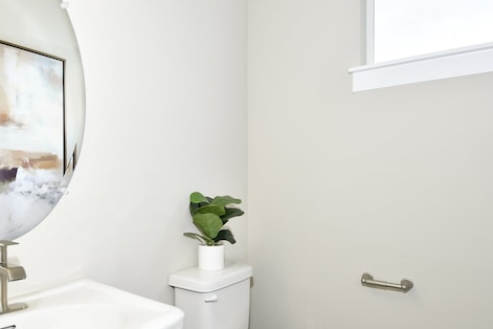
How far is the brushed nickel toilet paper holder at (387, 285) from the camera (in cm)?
155.2
